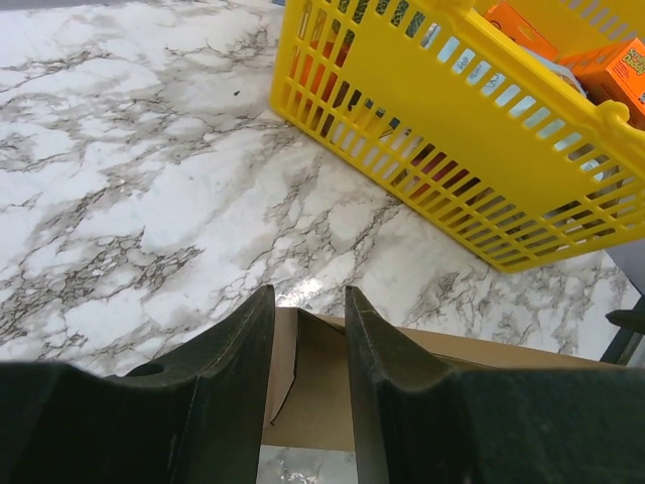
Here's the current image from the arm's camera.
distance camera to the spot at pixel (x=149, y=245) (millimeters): 365
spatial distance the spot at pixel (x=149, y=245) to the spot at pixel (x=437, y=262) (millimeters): 327
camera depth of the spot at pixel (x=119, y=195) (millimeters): 374
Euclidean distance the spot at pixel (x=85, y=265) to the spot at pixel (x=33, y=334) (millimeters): 65
